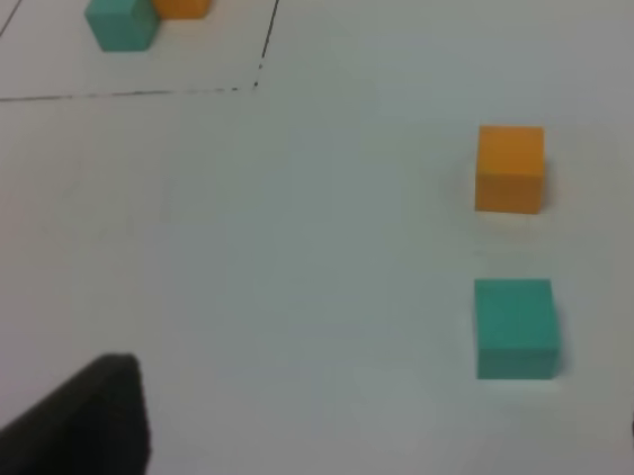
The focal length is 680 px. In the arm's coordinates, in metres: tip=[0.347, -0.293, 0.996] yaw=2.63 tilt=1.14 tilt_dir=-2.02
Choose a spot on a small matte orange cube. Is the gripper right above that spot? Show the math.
Small matte orange cube: at (509, 168)
Going straight down, the gripper lands: below the picture
Error right in the picture ≈ 0.070 m
Error up in the picture ≈ 0.234 m
Picture right, in the arm's axes = (cos(yaw), sin(yaw)) = (cos(2.63), sin(2.63)) = (-0.872, 0.490)
Picture up, in the arm's axes = (-sin(yaw), cos(yaw)) = (-0.490, -0.872)
Move = error right · picture right + error up · picture up = 0.070 · (-0.872, 0.490) + 0.234 · (-0.490, -0.872) = (-0.176, -0.170) m
New position = tip + move = (0.347, -0.293) + (-0.176, -0.170) = (0.171, -0.463) m
Distance to move = √((-0.176)² + (-0.170)²) = 0.245 m
Lined up (within 0.02 m)? 0.245 ≥ 0.02, so no
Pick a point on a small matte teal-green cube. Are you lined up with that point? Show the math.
Small matte teal-green cube: at (515, 326)
Going straight down, the gripper lands: below the picture
Error right in the picture ≈ 0.057 m
Error up in the picture ≈ 0.129 m
Picture right, in the arm's axes = (cos(yaw), sin(yaw)) = (cos(2.63), sin(2.63)) = (-0.872, 0.490)
Picture up, in the arm's axes = (-sin(yaw), cos(yaw)) = (-0.490, -0.872)
Move = error right · picture right + error up · picture up = 0.057 · (-0.872, 0.490) + 0.129 · (-0.490, -0.872) = (-0.113, -0.085) m
New position = tip + move = (0.347, -0.293) + (-0.113, -0.085) = (0.234, -0.378) m
Distance to move = √((-0.113)² + (-0.085)²) = 0.141 m
Lined up (within 0.02 m)? 0.141 ≥ 0.02, so no
